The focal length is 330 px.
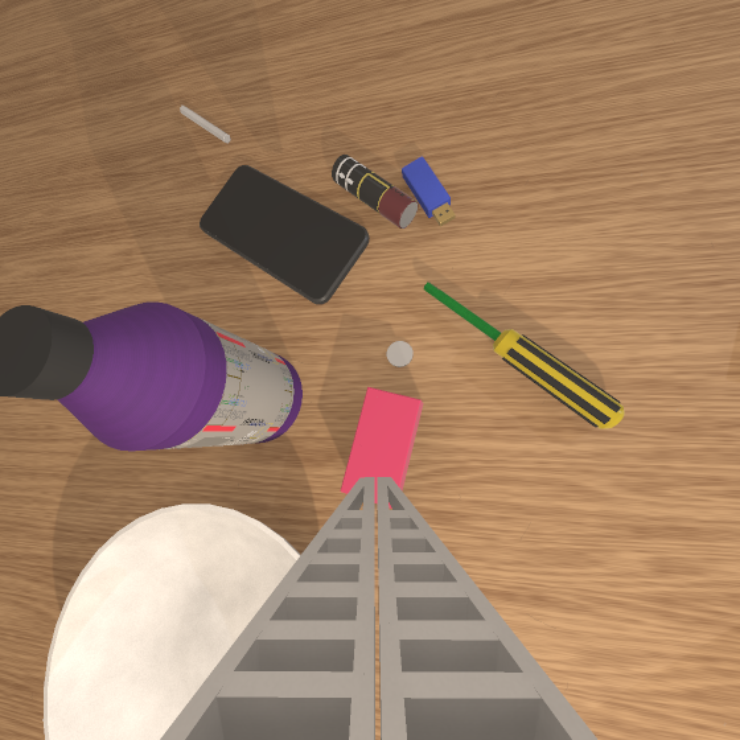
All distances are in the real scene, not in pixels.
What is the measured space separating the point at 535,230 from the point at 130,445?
0.265 metres

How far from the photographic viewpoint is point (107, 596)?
0.219 m

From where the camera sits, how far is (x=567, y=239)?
223 millimetres

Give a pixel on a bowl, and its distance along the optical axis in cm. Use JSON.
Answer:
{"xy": [156, 620], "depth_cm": 22.9}

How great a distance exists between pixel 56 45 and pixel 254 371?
1.702 feet

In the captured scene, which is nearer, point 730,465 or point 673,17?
point 730,465

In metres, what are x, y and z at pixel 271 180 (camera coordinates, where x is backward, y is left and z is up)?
(-0.274, 0.081, 0.156)

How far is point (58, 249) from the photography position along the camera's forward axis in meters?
0.323

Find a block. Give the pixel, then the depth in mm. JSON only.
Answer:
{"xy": [383, 439], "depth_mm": 196}

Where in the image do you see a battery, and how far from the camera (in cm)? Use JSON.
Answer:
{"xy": [374, 190], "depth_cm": 23.8}

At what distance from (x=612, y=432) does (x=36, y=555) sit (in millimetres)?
430

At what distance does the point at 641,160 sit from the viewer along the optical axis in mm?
222

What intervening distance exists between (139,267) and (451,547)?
338 millimetres

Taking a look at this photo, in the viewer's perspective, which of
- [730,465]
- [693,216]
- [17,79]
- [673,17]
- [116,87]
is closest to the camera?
[730,465]

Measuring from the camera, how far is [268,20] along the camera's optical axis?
319mm

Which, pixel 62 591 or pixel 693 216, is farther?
pixel 62 591

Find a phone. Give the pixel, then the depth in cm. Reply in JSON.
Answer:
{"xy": [284, 233], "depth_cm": 26.2}

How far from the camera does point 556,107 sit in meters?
0.242

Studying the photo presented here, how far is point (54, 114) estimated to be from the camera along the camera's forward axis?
0.361 metres

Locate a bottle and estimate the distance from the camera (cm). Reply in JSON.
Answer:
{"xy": [149, 377], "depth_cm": 13.0}

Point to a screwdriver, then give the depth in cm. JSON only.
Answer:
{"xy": [543, 369], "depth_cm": 19.5}

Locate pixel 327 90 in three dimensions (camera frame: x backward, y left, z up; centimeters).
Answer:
(-28.9, 3.7, 24.2)

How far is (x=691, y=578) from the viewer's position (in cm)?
17.8
